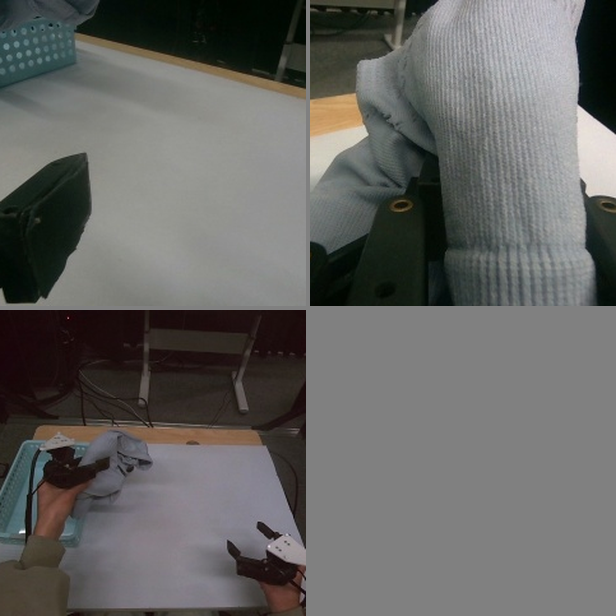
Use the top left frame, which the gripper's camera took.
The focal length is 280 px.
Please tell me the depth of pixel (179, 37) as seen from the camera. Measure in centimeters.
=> 172.7 cm
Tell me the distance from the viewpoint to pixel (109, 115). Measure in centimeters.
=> 36.1 cm
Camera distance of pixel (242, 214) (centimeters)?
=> 22.8 cm
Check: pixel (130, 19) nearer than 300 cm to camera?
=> yes
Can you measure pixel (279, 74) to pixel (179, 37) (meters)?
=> 0.668 m
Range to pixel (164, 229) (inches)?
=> 8.6 in
